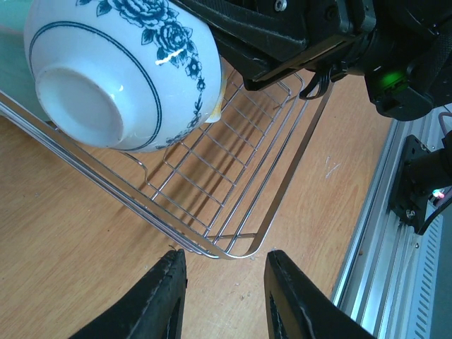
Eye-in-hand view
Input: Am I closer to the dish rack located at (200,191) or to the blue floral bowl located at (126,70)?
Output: The blue floral bowl.
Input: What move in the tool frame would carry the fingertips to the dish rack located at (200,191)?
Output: Left 31 mm / down 92 mm / forward 204 mm.
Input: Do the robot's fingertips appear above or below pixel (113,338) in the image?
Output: Above.
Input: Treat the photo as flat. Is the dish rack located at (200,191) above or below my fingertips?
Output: Above.
